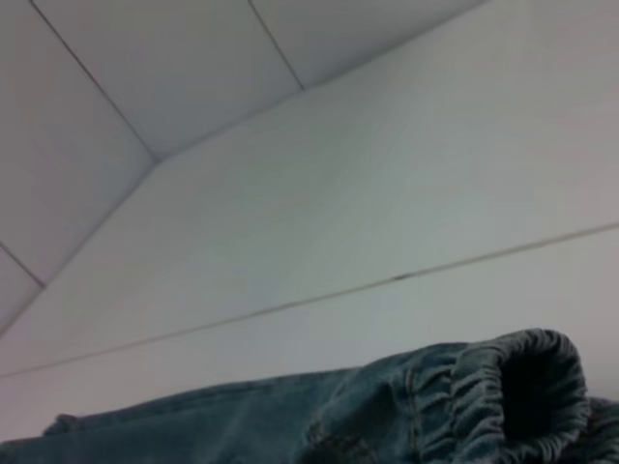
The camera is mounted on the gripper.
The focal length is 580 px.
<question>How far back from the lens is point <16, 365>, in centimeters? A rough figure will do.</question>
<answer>Estimated at 76 centimeters.</answer>
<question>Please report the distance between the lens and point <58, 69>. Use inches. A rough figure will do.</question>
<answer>41 inches, roughly.</answer>
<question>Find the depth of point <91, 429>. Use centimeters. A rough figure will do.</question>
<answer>Roughly 50 centimeters from the viewpoint.</answer>
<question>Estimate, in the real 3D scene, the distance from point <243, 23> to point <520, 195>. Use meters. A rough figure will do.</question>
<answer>0.59 meters or so.</answer>
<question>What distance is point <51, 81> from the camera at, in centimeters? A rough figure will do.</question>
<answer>The camera is 102 centimeters from point <51, 81>.</answer>
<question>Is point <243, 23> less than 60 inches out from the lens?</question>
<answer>Yep.</answer>
